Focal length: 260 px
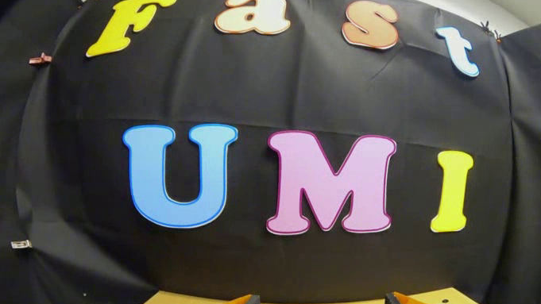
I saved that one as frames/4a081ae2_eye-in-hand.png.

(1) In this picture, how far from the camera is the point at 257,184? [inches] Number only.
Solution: 26.9
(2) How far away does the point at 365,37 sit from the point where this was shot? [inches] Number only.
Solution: 28.7
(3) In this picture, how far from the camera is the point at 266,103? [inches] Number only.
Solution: 27.7
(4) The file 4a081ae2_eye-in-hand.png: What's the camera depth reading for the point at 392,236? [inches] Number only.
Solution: 26.1
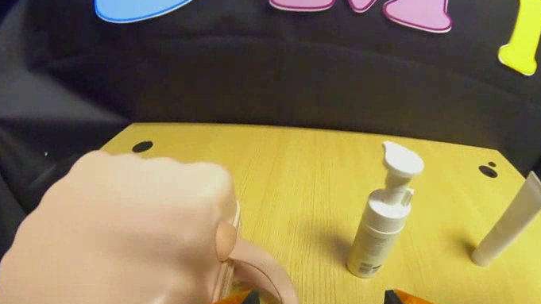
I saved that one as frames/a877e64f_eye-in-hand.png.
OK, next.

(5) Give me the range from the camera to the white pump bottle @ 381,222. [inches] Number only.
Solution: 8.2
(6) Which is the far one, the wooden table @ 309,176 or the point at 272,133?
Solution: point at 272,133
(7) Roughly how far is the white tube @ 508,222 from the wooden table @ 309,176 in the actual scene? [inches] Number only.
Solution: 13.5
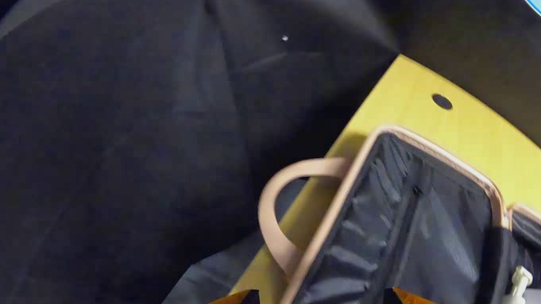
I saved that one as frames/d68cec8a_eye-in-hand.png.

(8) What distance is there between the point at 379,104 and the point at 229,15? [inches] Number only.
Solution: 13.6
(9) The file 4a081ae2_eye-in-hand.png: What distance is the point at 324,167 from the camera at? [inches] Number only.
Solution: 26.6
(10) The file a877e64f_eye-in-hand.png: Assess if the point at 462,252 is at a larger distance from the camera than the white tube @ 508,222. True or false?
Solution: true
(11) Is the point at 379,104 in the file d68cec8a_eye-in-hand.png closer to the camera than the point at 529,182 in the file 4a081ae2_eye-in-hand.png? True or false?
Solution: true
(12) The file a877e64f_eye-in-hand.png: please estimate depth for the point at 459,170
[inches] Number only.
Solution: 18.2
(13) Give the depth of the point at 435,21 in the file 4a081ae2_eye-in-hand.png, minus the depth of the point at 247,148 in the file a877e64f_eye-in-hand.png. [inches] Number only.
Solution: 6.9
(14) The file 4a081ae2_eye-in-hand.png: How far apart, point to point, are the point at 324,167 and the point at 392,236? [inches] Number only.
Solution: 12.5
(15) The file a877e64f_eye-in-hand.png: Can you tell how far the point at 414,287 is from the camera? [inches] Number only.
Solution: 9.3
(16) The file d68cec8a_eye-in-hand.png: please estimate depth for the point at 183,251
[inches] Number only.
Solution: 27.2
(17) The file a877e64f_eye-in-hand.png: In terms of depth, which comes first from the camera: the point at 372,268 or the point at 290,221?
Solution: point at 372,268
